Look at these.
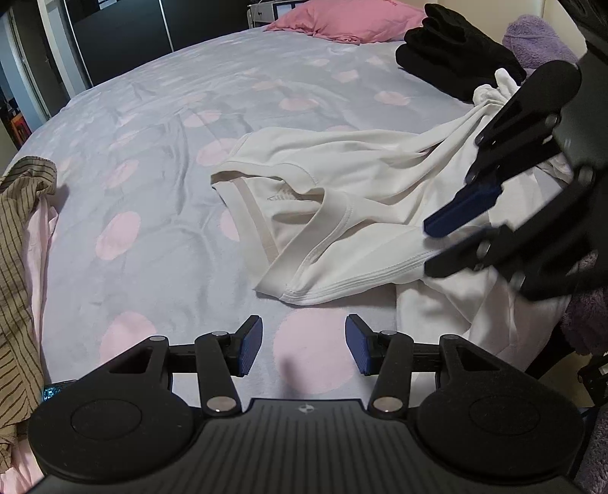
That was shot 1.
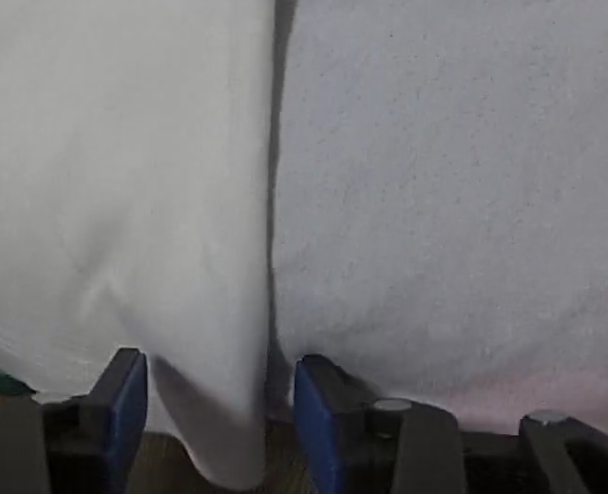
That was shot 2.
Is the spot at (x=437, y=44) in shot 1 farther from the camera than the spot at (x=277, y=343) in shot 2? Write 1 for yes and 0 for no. 1
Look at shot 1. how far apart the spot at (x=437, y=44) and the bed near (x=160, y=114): Approx. 62.8 centimetres.
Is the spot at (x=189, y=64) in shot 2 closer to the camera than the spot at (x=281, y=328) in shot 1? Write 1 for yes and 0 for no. 1
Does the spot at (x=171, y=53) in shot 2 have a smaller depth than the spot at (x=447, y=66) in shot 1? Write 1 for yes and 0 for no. 1
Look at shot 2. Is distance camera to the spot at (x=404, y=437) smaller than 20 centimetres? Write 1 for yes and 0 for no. 1
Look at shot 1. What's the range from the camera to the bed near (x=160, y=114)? Approx. 51.9 centimetres.
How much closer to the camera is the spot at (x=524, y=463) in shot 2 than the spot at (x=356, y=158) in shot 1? 20.2 centimetres.
